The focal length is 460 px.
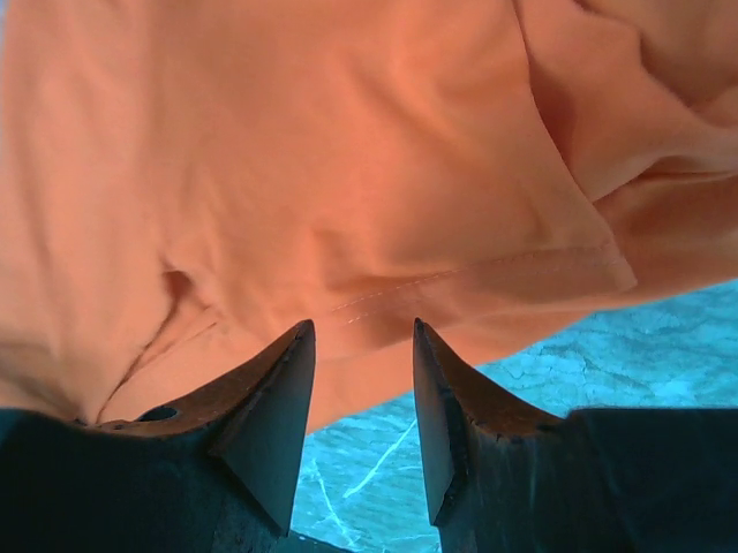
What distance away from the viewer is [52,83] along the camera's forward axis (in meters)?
0.183

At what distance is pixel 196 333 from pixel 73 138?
0.110 m

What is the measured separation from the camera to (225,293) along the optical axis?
0.210 m

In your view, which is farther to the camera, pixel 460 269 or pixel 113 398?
pixel 113 398

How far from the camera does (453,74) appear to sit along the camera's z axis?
132mm

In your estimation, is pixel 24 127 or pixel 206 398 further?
pixel 24 127

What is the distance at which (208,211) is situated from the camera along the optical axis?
192mm

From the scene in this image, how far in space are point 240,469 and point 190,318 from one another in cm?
18.9

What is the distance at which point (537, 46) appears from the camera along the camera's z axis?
0.401 feet

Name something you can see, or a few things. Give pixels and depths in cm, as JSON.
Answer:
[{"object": "orange cloth", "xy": [345, 174], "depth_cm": 16.7}]

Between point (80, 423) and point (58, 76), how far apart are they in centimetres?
32.5

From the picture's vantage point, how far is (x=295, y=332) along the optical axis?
131mm

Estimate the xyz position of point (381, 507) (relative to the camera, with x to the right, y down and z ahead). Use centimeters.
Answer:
(0.2, 17.0, 32.9)

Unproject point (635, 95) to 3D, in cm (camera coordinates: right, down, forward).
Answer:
(7.0, -4.9, 12.2)

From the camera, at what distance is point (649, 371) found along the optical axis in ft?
0.590

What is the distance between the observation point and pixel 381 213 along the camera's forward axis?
17.0cm

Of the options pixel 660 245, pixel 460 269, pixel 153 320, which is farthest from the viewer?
pixel 153 320

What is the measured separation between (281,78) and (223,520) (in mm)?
132
